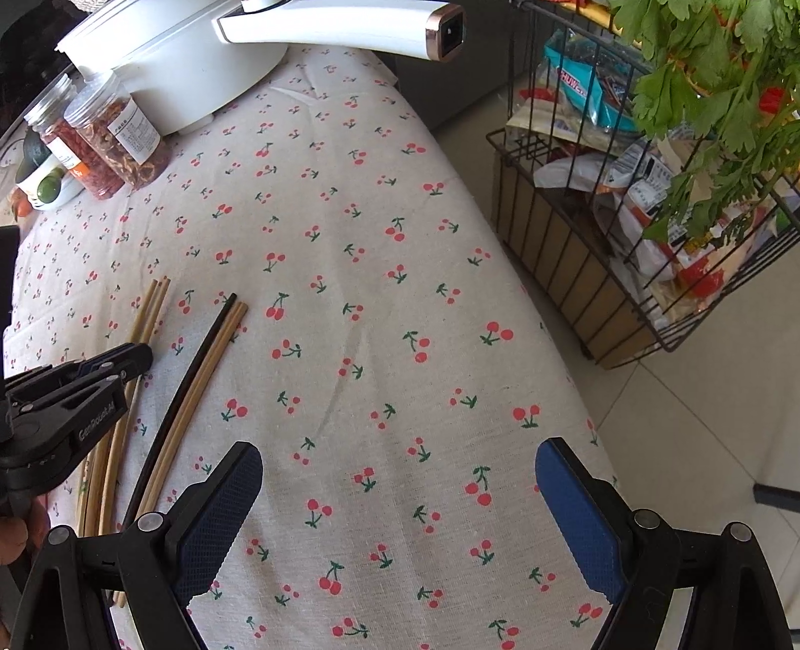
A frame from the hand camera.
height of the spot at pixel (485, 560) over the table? 0.0 centimeters
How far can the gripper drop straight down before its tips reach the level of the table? 5.0 centimeters
